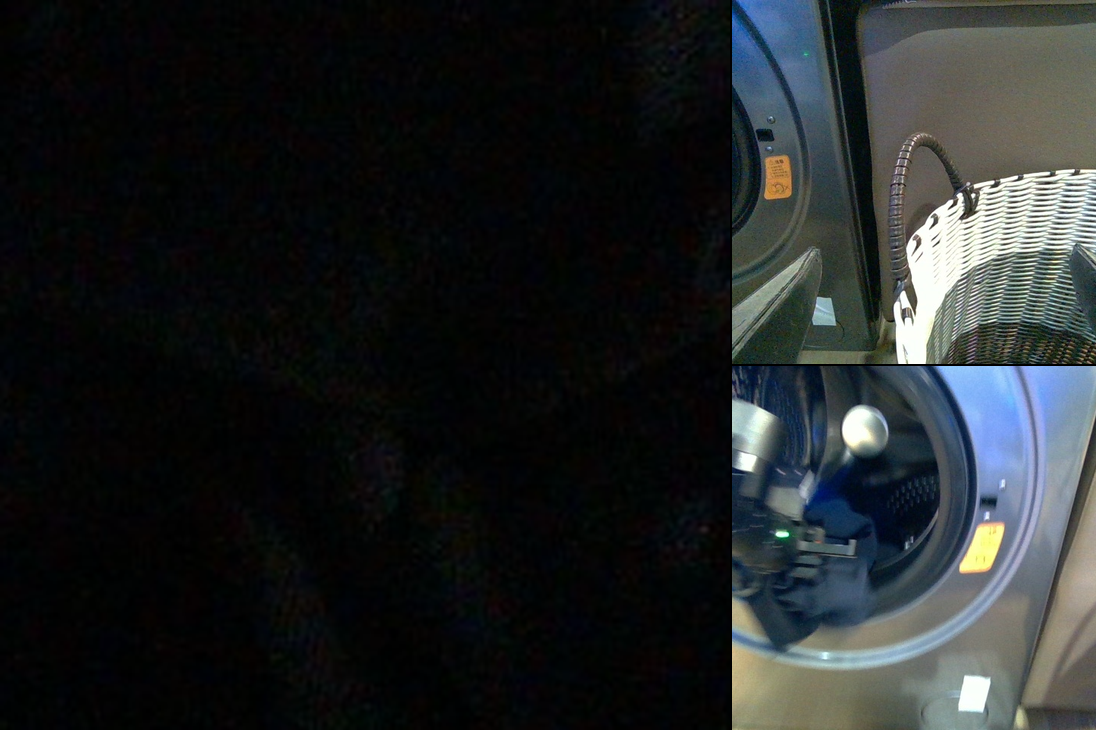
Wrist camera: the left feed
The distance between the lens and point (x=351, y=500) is 10.1 centimeters.
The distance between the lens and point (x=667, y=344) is 7.5 centimeters.
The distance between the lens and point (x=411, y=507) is 9.0 centimeters.
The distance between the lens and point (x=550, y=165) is 9.0 centimeters.
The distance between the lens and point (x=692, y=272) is 7.5 centimeters.
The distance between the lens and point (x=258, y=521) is 10.7 centimeters.
